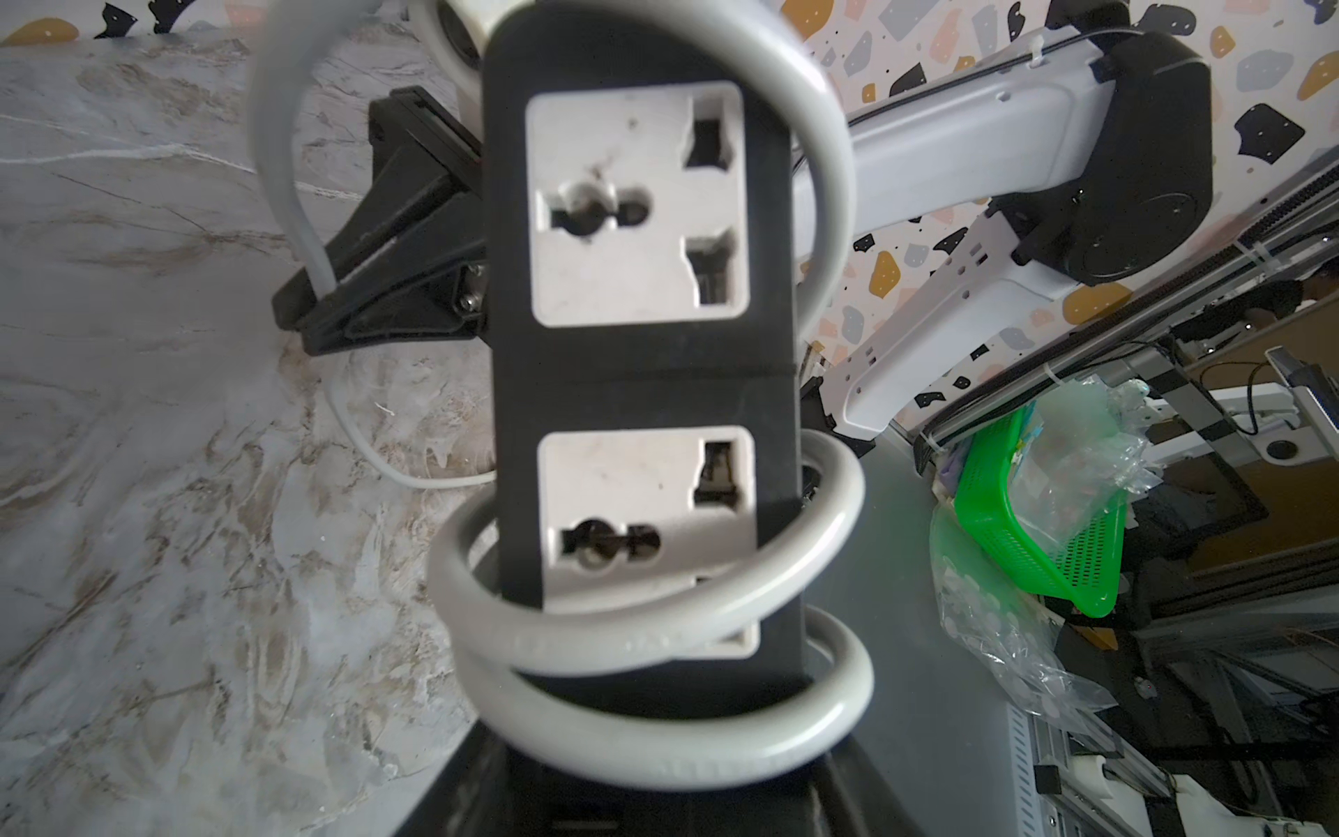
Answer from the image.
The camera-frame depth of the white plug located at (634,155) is 67 millimeters.
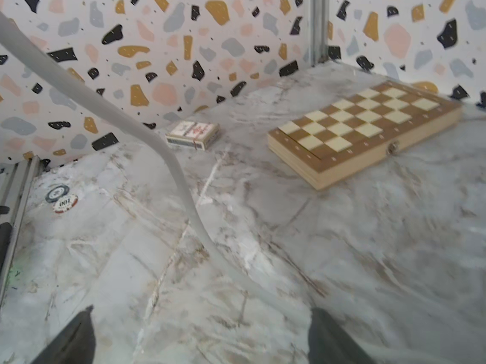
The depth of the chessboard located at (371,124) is 405 millimeters.
